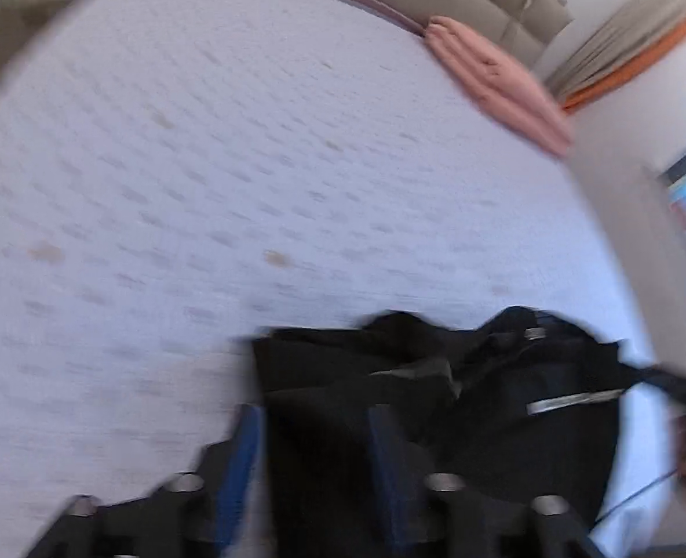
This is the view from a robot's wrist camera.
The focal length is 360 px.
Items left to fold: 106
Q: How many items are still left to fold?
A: 106 items
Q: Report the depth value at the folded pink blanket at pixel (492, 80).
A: The camera sees the folded pink blanket at pixel (492, 80) at a depth of 945mm.
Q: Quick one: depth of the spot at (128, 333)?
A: From the viewpoint of this photo, the spot at (128, 333) is 237mm away.
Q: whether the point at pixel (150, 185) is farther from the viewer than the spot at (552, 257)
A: No
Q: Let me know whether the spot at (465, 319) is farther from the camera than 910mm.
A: No
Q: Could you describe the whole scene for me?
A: A wide, pale surface that looks like a mattress fills most of the view, with a small repeated pattern and a few brownish spots. A black fabric item lies near the bottom, behind the dark and blue gripper parts, and a folded pink cloth rests at the far edge. The picture is tilted and somewhat blurry.
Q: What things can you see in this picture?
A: Pale mattress-like surface, folded pink cloth, black fabric item, gripper fingers
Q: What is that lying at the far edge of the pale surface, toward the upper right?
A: A folded pink cloth
